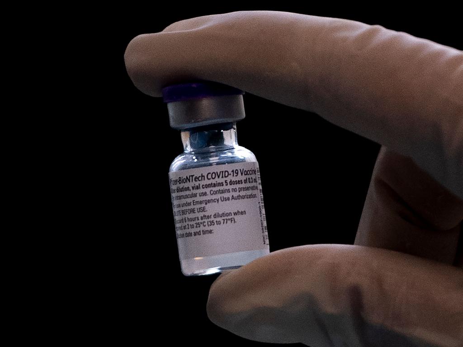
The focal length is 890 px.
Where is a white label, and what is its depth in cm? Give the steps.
Location: (219, 210)
Opposite edges: (172, 207), (264, 213)
Size in the image = √((264 − 172)² + (213 − 207)²) = 92 px
Real size ≈ 1.7 cm
Depth = focal length × real size / size in the image = 890 × 1.7 / 92 = 16.4 cm
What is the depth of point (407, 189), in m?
0.17
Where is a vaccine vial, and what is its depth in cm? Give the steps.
Location: (214, 181)
Opposite edges: (201, 81), (225, 269)
Size in the image = √((225 − 201)² + (269 − 81)²) = 190 px
Real size ≈ 3.4 cm
Depth = focal length × real size / size in the image = 890 × 3.4 / 190 = 15.9 cm
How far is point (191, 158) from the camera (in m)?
0.17
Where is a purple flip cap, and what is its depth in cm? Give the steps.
Location: (197, 91)
Opposite edges: (162, 93), (244, 92)
Size in the image = √((244 − 162)² + (93 − 92)²) = 82 px
Real size ≈ 1.5 cm
Depth = focal length × real size / size in the image = 890 × 1.5 / 82 = 16.3 cm
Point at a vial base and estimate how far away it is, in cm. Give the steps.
Location: (219, 262)
Opposite edges: (181, 269), (268, 252)
Size in the image = √((268 − 181)² + (269 − 252)²) = 89 px
Real size ≈ 1.7 cm
Depth = focal length × real size / size in the image = 890 × 1.7 / 89 = 17.0 cm
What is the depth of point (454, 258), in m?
0.17
